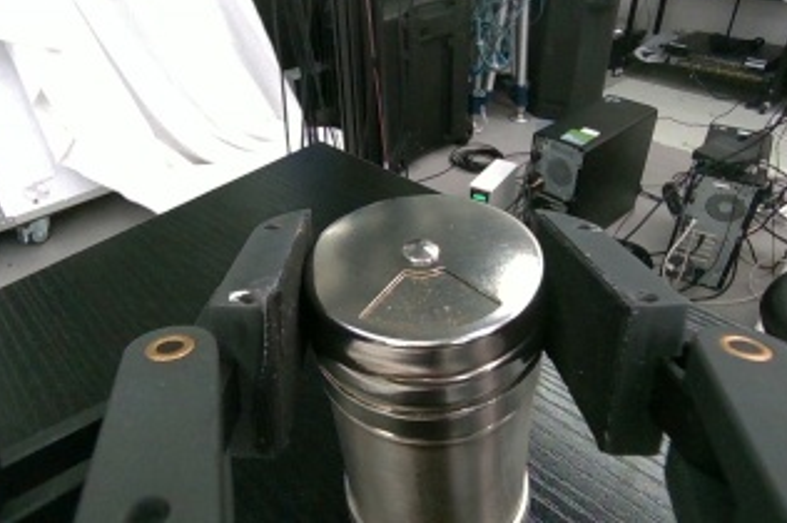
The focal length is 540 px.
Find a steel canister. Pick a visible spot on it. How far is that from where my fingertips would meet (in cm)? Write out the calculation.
Where the fingertips would meet: at (416, 254), depth: about 11.2 cm
Steel canister: at (424, 349), depth: about 7.0 cm
Forward = object depth - fingertip depth = 7.0 - 11.2 = -4.2 cm
Right of the fingertips: about -0.2 cm
Down from the fingertips: about 1.0 cm
Straight-line distance = sqrt(forward^2 + right^2 + down^2) = sqrt((-4.2)^2 + (-0.2)^2 + 1.0^2) = 4.3 cm
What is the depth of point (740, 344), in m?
0.065
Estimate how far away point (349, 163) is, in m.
0.289
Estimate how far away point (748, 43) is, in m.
2.455
